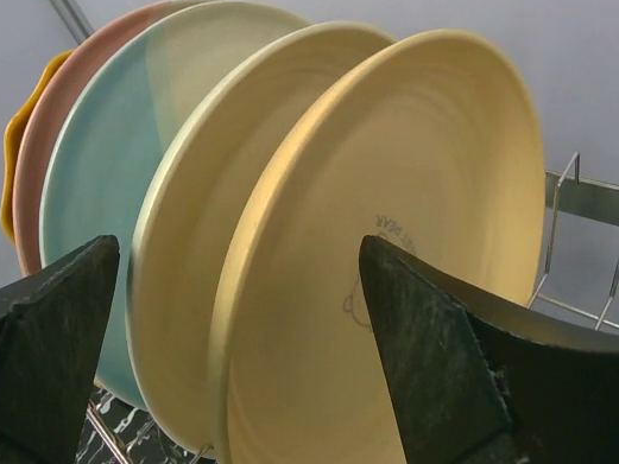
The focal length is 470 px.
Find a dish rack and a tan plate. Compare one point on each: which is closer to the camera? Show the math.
Dish rack: at (591, 199), depth ≈ 24.1 cm
Tan plate: at (219, 154), depth ≈ 15.8 cm
Depths: 15.8 < 24.1
Answer: tan plate
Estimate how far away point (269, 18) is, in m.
0.226
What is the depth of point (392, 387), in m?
0.118
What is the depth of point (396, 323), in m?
0.115
